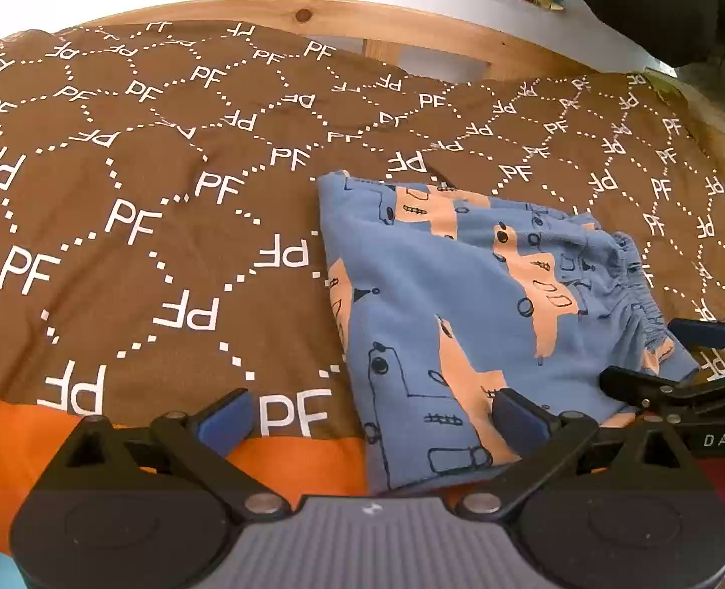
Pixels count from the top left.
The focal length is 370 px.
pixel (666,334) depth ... 19.0 centimetres.
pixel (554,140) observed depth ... 35.8 centimetres.
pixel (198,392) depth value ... 14.9 centimetres.
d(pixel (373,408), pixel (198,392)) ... 7.7 centimetres.
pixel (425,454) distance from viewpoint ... 12.4 centimetres.
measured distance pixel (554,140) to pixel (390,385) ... 36.5 centimetres.
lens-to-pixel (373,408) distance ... 14.1 centimetres.
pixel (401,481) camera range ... 11.9 centimetres.
